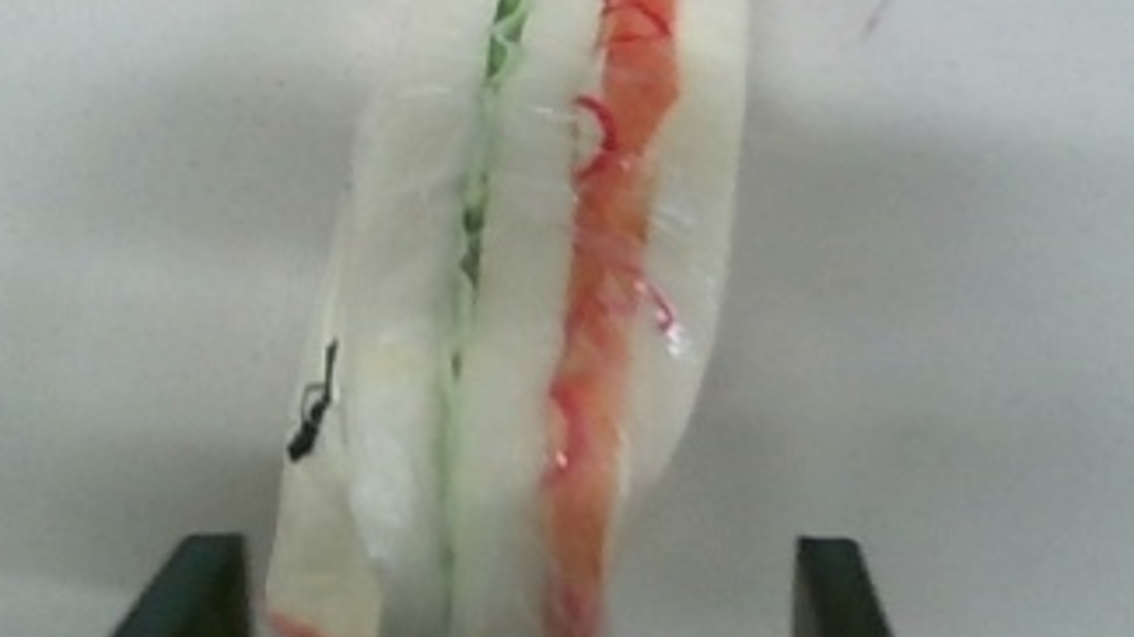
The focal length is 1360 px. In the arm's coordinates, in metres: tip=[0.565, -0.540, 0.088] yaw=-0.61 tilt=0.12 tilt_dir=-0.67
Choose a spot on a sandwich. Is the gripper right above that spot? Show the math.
Sandwich: pixel (530, 313)
Where the gripper would land: (523, 547)
Error right in the picture: about 0.002 m
Error up in the picture: about 0.028 m
Picture right, in the arm's axes = (cos(yaw), sin(yaw)) = (cos(-0.61), sin(-0.61)) = (0.820, -0.573)
Picture up, in the arm's axes = (-sin(yaw), cos(yaw)) = (0.573, 0.820)
Move = error right * picture right + error up * picture up = 0.002 * (0.820, -0.573) + 0.028 * (0.573, 0.820) = (0.018, 0.022) m
Goal = tip + move = (0.565, -0.540) + (0.018, 0.022) = (0.583, -0.518) m
Length of the move = sqrt(0.018^2 + 0.022^2) = 0.028 m
Lined up (within 0.02 m)? 0.028 >= 0.02, so no
